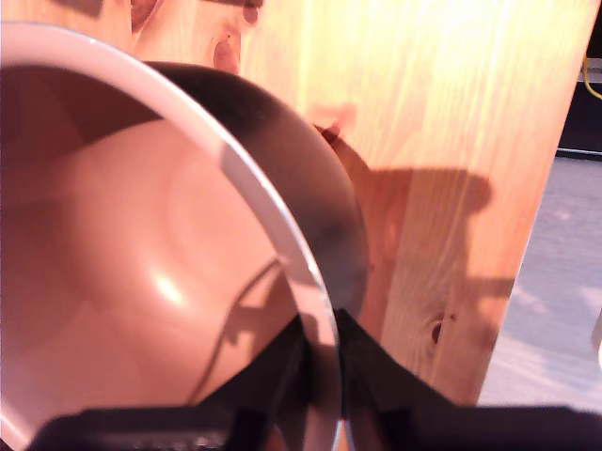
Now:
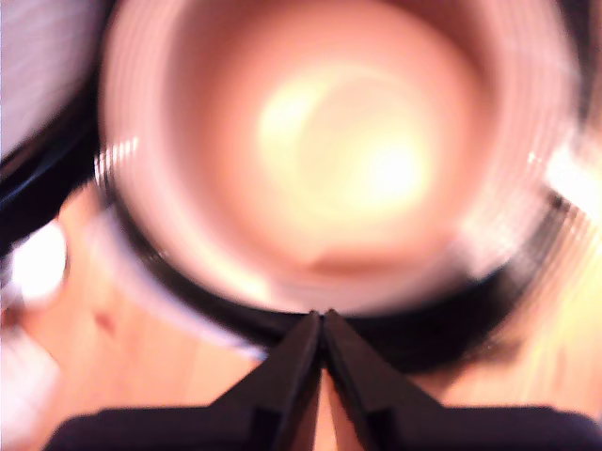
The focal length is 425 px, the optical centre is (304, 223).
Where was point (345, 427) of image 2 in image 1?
on the gripper
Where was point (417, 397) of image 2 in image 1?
on the gripper
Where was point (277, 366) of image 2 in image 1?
on the gripper
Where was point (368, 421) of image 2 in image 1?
on the gripper
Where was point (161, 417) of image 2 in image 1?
on the gripper
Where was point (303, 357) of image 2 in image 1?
on the gripper
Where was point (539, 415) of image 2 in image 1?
on the gripper
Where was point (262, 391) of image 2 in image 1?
on the gripper
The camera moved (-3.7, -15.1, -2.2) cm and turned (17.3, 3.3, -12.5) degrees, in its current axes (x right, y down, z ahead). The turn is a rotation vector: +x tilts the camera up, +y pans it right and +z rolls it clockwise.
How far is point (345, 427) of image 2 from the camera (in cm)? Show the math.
In image 1: it moves with the camera, so can't triangulate
Depth by eye ≈ 9.7 cm
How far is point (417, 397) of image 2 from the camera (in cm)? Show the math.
In image 1: it moves with the camera, so can't triangulate
Depth by eye ≈ 8.1 cm
